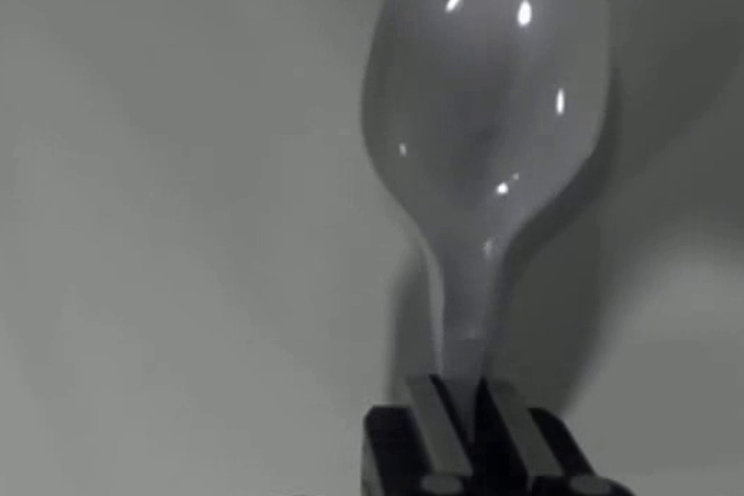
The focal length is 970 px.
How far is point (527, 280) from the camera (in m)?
0.16
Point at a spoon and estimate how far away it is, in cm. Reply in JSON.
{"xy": [487, 74], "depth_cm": 15.2}
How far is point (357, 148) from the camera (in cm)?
16.0
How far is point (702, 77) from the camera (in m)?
0.15
